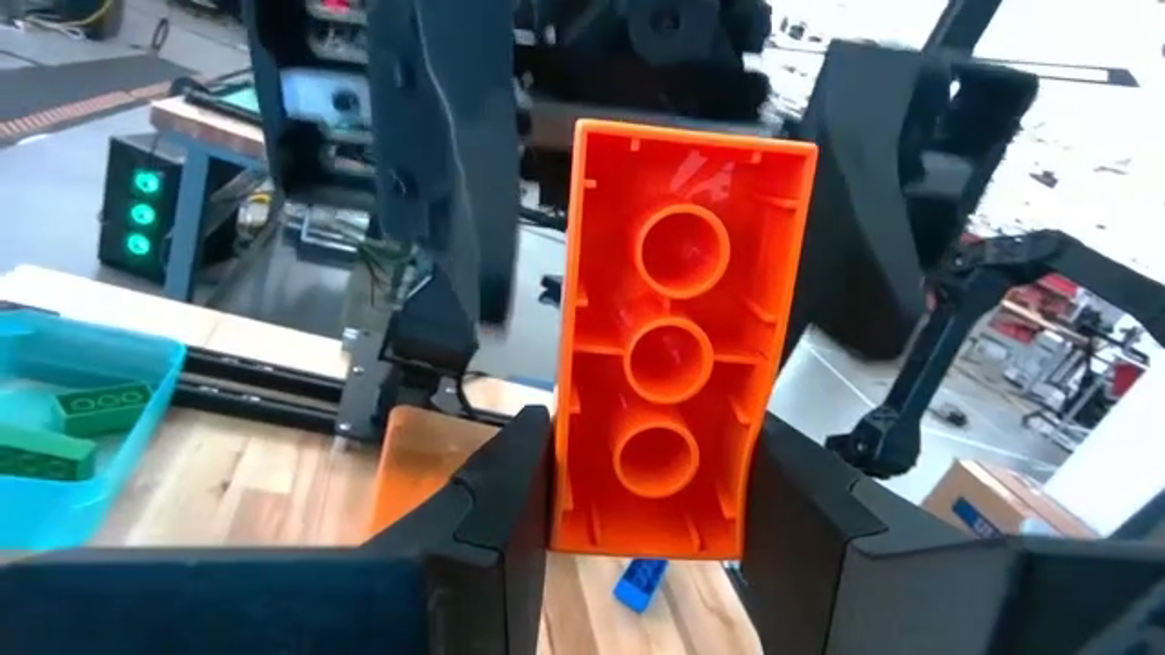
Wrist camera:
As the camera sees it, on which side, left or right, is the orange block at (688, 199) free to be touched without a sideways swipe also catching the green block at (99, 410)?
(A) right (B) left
A
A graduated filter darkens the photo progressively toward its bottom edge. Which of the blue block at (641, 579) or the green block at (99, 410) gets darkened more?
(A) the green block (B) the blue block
B
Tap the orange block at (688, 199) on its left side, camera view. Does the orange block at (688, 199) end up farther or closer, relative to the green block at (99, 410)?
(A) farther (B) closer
A
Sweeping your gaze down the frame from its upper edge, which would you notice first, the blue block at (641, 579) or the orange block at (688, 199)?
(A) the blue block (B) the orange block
B
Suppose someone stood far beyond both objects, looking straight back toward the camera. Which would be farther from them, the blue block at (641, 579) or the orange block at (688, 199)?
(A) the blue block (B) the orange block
B
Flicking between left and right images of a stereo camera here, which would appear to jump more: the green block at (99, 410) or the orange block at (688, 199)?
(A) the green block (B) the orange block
B
